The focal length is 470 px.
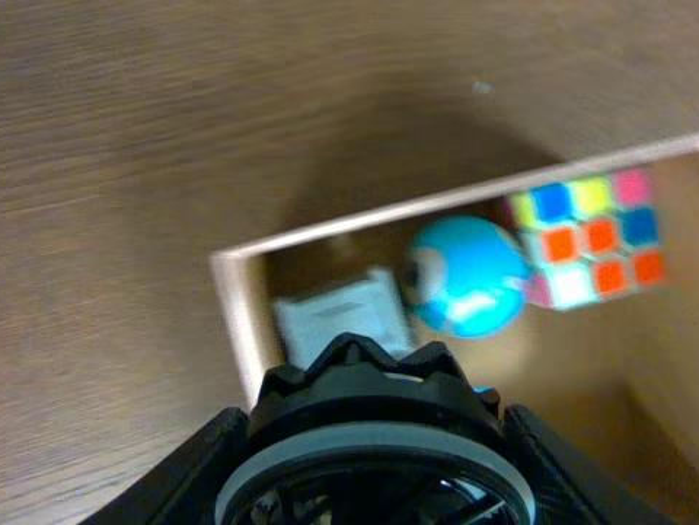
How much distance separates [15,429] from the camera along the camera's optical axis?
0.875 ft

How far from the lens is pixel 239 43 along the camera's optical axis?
0.847 ft

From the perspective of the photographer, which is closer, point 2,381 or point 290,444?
point 290,444

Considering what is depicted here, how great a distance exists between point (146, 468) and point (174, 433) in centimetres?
2.5

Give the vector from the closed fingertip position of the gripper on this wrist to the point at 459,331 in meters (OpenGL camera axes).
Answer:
(0.045, 0.002, -0.119)

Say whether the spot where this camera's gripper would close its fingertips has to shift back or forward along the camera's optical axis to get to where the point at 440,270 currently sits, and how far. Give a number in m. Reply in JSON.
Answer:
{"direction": "forward", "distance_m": 0.114}

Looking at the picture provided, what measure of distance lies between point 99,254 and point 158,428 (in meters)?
0.100

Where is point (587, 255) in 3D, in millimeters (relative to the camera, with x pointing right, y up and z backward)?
(108, 3, -207)

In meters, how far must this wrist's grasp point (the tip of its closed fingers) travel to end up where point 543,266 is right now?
0.143

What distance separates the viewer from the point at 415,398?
0.244 feet

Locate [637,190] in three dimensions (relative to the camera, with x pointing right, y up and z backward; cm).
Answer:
(13.1, 3.3, -20.6)

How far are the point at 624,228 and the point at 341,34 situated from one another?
17.7cm

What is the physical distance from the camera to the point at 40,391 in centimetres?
26.6

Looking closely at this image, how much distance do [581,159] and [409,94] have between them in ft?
0.345

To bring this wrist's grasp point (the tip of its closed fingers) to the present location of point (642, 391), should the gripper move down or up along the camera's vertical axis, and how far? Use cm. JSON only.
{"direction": "down", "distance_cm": 4.0}

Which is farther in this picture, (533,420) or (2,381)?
(2,381)

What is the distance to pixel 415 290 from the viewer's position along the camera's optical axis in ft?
0.717

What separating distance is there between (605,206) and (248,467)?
0.196 m

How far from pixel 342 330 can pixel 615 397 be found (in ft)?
0.589

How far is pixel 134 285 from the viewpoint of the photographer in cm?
26.4

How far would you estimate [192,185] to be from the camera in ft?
0.858

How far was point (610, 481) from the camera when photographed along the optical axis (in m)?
0.061

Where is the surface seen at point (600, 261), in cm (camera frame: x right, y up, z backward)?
(11.4, 0.0, -20.7)

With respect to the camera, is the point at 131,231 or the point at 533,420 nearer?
the point at 533,420

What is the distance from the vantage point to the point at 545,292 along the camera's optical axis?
8.34 inches
